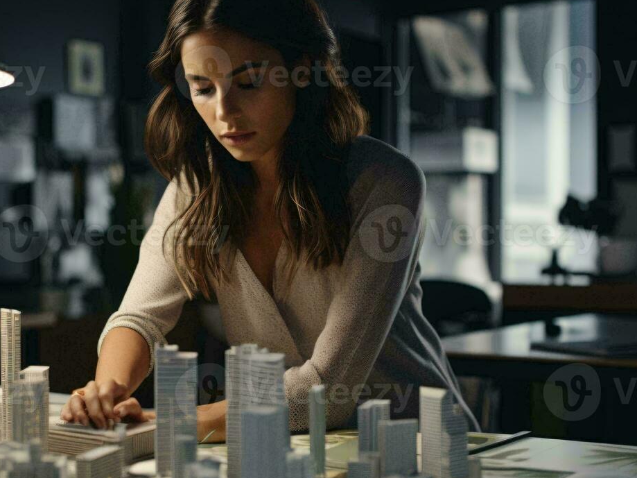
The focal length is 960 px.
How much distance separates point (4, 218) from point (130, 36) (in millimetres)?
1307

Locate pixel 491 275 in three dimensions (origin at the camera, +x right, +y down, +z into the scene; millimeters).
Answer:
(1208, 259, 6863)

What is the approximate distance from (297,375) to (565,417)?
4.48 feet

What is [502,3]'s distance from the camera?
6.56m

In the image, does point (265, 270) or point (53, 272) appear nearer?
point (265, 270)

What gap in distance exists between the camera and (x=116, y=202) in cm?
428

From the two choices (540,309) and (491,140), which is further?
(491,140)

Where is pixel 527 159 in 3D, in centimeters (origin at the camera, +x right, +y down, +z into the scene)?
(152, -58, 720)

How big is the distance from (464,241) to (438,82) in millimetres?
1179

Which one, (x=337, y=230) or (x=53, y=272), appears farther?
(x=53, y=272)

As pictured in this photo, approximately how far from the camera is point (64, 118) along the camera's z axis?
16.6ft

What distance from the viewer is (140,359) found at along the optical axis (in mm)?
1656

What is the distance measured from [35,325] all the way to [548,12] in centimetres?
511

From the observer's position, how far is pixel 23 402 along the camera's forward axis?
1.11m

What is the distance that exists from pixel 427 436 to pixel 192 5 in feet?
2.93

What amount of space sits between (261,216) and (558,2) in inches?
204

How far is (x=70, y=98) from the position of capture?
5109mm

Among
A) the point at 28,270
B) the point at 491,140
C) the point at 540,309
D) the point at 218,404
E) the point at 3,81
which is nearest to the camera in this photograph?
the point at 218,404

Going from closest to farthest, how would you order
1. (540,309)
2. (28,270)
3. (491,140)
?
1. (540,309)
2. (28,270)
3. (491,140)

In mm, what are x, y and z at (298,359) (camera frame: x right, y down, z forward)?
(-36, 212, 1700)

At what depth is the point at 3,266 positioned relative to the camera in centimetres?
479

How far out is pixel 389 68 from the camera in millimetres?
7094

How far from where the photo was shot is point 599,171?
567 cm
